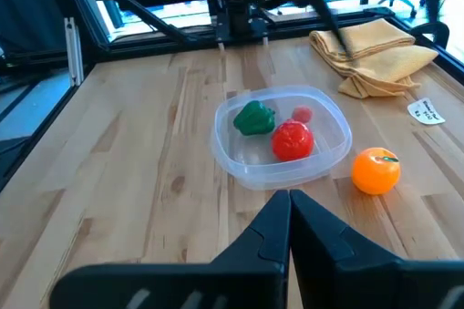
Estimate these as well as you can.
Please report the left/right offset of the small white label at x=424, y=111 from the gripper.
9.6 in to the right or so.
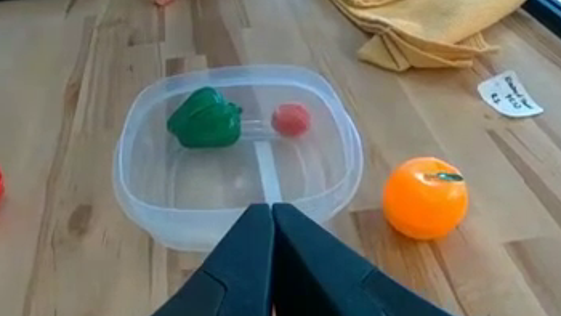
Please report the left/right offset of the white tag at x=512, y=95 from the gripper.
9.9 in to the right or so.
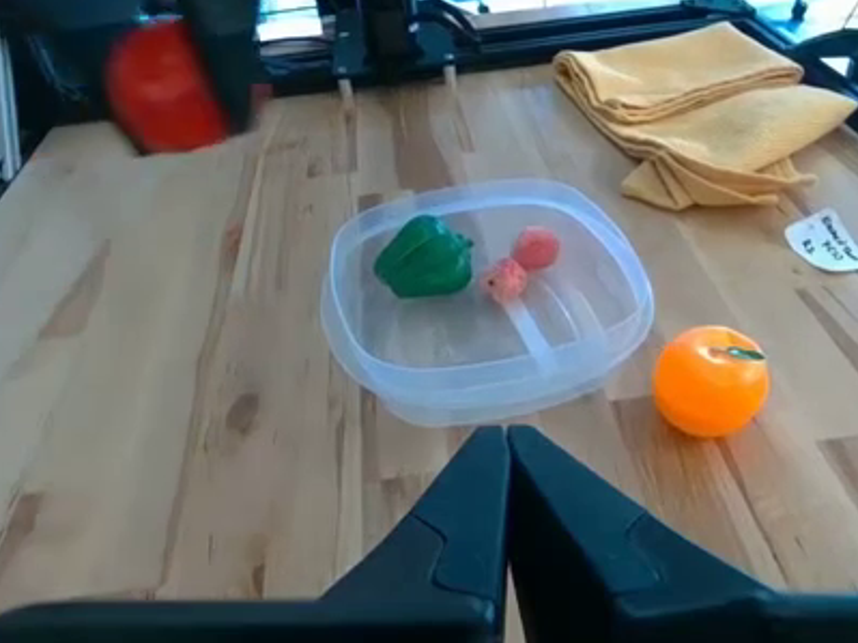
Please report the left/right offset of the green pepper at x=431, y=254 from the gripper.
0.6 in to the left or so.
